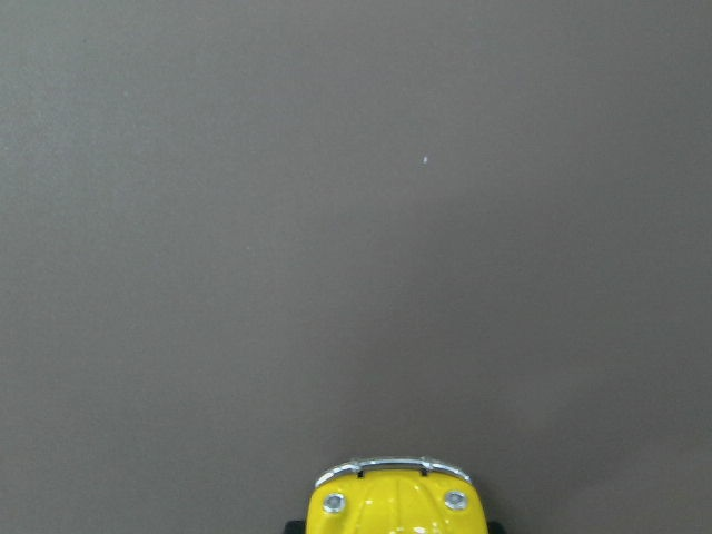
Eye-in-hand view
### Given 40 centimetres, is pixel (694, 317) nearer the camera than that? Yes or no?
yes

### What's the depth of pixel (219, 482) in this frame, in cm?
16.1 centimetres

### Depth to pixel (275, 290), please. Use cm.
16.9 centimetres

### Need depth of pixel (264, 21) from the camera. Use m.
0.181 metres

